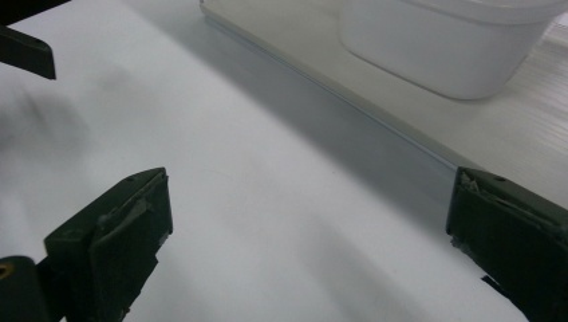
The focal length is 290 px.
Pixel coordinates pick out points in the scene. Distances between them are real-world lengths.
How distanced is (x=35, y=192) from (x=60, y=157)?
2.9 cm

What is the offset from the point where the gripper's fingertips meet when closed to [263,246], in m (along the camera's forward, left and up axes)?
(0.048, 0.020, -0.041)

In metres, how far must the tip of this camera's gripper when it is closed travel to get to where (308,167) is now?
0.074

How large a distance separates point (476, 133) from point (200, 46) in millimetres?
234

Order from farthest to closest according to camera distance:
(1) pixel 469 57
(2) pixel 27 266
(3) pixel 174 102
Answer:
(3) pixel 174 102 → (1) pixel 469 57 → (2) pixel 27 266

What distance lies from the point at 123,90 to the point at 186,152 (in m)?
0.098

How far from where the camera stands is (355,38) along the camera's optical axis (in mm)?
206

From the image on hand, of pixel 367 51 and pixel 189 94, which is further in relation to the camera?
pixel 189 94

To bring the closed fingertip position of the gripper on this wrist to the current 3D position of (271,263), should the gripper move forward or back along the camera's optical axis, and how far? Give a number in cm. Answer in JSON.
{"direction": "forward", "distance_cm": 4.3}

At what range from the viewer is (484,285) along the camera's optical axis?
13.8 centimetres

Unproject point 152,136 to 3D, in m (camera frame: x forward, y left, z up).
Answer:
(0.215, 0.097, 0.018)

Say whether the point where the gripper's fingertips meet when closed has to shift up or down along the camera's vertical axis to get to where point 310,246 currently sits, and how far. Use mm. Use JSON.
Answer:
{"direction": "down", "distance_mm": 40}

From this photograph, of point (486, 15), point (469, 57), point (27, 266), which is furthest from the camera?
point (469, 57)

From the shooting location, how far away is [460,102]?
182 mm

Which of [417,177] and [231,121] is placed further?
[231,121]

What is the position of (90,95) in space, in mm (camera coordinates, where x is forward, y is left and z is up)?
(246, 165, 55)

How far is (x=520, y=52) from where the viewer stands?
0.148 meters

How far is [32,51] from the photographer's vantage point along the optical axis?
0.614 feet

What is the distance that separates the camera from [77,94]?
0.249 m

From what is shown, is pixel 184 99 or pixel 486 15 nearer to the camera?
pixel 486 15

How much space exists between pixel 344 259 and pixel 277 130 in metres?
0.097

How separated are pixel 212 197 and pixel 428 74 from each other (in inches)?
6.06

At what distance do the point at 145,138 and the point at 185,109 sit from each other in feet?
0.122

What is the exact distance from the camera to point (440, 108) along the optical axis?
180mm

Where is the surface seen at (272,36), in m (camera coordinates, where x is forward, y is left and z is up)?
(0.241, 0.009, 0.102)

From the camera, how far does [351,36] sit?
0.682ft

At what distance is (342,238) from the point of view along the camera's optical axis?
0.520ft
